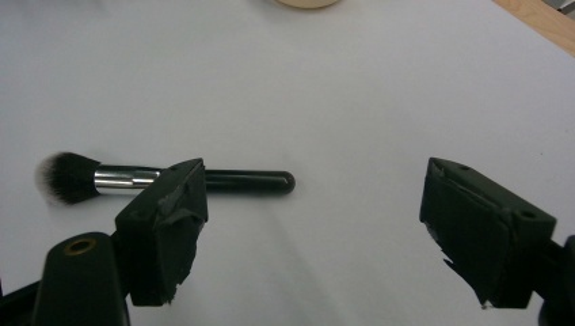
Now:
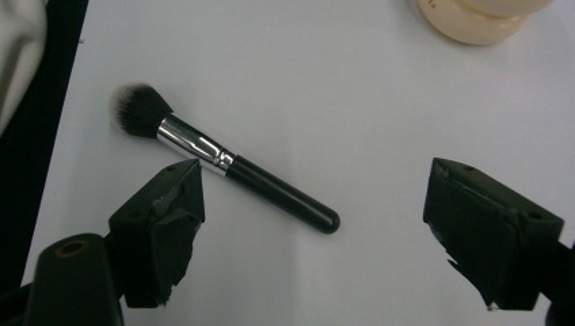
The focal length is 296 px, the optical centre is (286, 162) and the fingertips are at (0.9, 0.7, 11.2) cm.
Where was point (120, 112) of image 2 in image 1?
[49, 183]
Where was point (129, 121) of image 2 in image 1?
[63, 187]
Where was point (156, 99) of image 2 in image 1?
[80, 159]
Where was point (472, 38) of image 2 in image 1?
[322, 2]
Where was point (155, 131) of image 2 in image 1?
[92, 186]
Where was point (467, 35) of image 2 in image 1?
[317, 2]
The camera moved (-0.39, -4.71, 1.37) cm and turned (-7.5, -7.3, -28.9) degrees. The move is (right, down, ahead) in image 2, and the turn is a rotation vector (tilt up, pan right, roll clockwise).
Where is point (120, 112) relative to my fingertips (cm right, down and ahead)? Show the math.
In image 1: (49, 183)
Lens distortion: small
With the camera's turn undone = (49, 183) rotated by (7.5, 7.3, 28.9) degrees = (126, 45)
Shift in y = 45 - 112 = -67 px
Pixels from centre = 45 - 162 = -117 px
Depth = (focal length * move down - pixels from centre * move ahead) / shift = (296 * (-4.71) - (-117) * 1.37) / (-67) = (-1394.16 - (-160.29)) / (-67) = -1233.87 / (-67) = 18.4 cm
Right of the camera ≈ -10.5 cm
Down from the camera ≈ -3.2 cm
From the fingertips = (right, down, depth) - fingertips = (-10.5, -3.2, 18.4) - (0.9, 0.7, 11.2) = (-11.4, -3.9, 7.2) cm
Is that point where the fingertips would close? no
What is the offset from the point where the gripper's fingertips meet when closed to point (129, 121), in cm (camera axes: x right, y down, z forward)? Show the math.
In image 1: (63, 187)
Lens distortion: small
With the camera's turn undone = (63, 187) rotated by (7.5, 7.3, 28.9) degrees = (136, 54)
Shift in y = 54 - 121 = -67 px
Pixels from centre = 54 - 162 = -108 px
Depth = (focal length * move down - pixels from centre * move ahead) / shift = (296 * (-4.71) - (-108) * 1.37) / (-67) = (-1394.16 - (-147.96)) / (-67) = -1246.2 / (-67) = 18.6 cm
Right of the camera = (x - centre x) * depth / focal length = (129 - 286) * 18.6 / 296 = -9.9 cm
Down from the camera = (y - centre y) * depth / focal length = (121 - 162) * 18.6 / 296 = -2.6 cm
From the fingertips = (right, down, depth) - fingertips = (-9.9, -2.6, 18.6) - (0.9, 0.7, 11.2) = (-10.8, -3.3, 7.4) cm
Is that point where the fingertips would close? no
